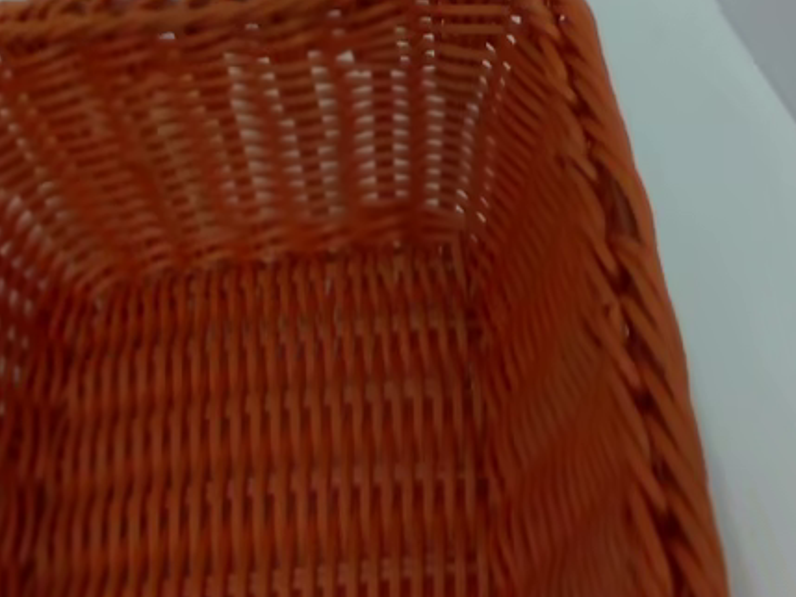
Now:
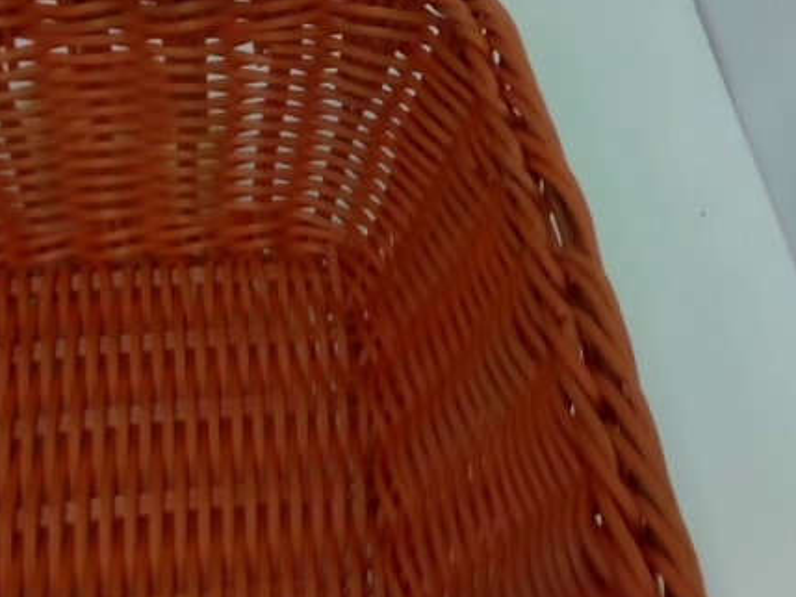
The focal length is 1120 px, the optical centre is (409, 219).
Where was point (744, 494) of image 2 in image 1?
[748, 267]
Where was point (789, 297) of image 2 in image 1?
[753, 87]
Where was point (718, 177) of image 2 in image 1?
out of view
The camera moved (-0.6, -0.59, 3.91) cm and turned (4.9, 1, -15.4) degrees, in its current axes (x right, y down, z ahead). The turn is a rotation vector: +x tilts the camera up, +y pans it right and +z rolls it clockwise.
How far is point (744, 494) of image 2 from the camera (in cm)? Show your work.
In image 1: (748, 267)
Lens distortion: small
Corrected for the turn = (748, 267) rotated by (-4.9, -1, 15.4) degrees = (693, 448)
Parallax in x = 693 − 744 = -51 px
Pixels from centre = 693 − 409 = 284 px
Depth = (focal length × move right − pixels from centre × move ahead) / parallax = (1120 × (-0.6) − 284 × 3.91) / (-51) = (-672 − 1110.44) / (-51) = -1782.44 / (-51) = 34.9 cm
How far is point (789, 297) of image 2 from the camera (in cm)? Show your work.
In image 1: (753, 87)
Lens distortion: small
Corrected for the turn = (753, 87) rotated by (-4.9, -1, 15.4) degrees = (741, 275)
Parallax in x = 741 − 789 = -48 px
Pixels from centre = 741 − 409 = 332 px
Depth = (focal length × move right − pixels from centre × move ahead) / parallax = (1120 × (-0.6) − 332 × 3.91) / (-48) = (-672 − 1298.12) / (-48) = -1970.12 / (-48) = 41.0 cm
